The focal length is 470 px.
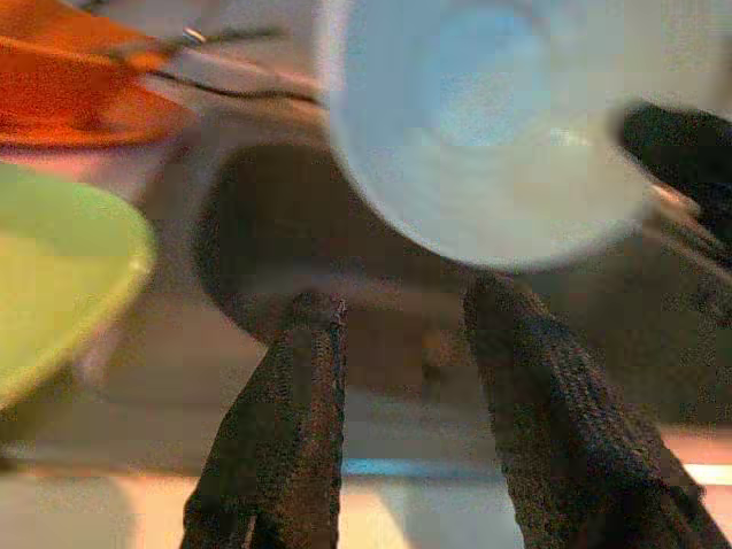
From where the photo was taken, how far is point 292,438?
0.200 ft

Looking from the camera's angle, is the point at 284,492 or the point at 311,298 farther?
the point at 311,298

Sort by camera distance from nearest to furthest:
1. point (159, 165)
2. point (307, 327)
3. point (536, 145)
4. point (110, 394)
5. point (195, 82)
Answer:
point (307, 327) < point (110, 394) < point (536, 145) < point (159, 165) < point (195, 82)

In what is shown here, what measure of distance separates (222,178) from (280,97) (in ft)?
0.67

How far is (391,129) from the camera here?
0.21 meters

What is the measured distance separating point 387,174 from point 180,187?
154mm

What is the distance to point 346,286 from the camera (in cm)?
53.5

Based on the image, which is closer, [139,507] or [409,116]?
[139,507]

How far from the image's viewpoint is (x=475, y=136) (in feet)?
0.77

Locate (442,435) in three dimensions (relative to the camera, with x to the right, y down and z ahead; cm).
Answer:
(2.8, 6.0, 17.2)

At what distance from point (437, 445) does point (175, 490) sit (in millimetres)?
88

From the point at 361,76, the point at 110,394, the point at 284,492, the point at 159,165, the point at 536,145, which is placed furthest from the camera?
the point at 159,165

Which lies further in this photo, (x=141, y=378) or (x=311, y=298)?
(x=141, y=378)

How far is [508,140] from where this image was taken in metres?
0.24

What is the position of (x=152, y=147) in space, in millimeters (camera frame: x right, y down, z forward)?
(-155, -91, 334)

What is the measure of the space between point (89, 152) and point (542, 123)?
27.7 centimetres

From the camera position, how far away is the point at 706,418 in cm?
42.3

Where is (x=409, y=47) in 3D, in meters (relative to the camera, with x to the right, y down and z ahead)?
(0.019, -0.099, 0.203)

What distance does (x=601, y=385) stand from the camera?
0.06m

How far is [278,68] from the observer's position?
511mm

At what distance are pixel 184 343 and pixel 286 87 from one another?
410mm

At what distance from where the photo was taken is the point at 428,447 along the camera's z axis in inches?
6.55

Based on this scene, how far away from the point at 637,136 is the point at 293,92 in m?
0.41
